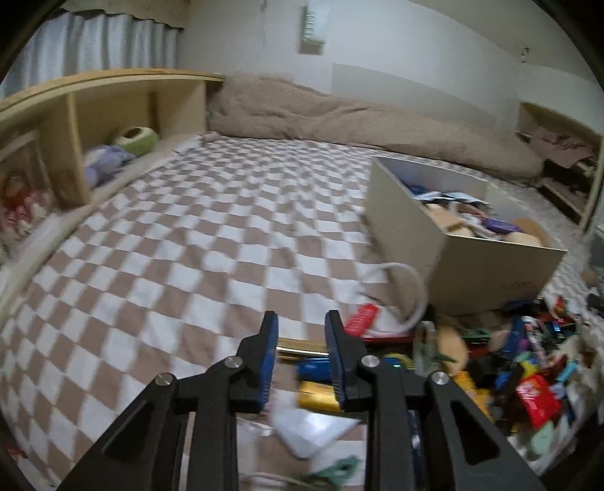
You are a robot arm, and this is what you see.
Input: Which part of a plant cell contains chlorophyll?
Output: The chloroplasts
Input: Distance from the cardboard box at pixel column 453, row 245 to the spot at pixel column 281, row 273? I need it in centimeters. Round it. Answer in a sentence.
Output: The vector from the spot at pixel column 281, row 273 to the cardboard box at pixel column 453, row 245 has a length of 19 cm.
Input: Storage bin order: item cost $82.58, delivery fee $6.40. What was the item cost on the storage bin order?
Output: The item cost was $82.58.
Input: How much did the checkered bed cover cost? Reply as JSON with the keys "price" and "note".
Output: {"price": null, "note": "The photo does not show what the bed cover cost."}
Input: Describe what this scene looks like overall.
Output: A wide-angle view shows a bed with a brown and white checkered cover, with a long brown cushion or bolster at the far end and wooden shelves on the left. An open box full of assorted items sits on the right, with a messy pile of small colorful objects in front of it. Two dark gripper fingers reach in from the bottom of the picture.
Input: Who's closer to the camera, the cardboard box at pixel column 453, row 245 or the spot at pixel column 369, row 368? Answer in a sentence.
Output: Of the cardboard box at pixel column 453, row 245 and the spot at pixel column 369, row 368, the one in front from the camera's view is the spot at pixel column 369, row 368.
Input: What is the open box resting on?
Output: The checkered bed cover
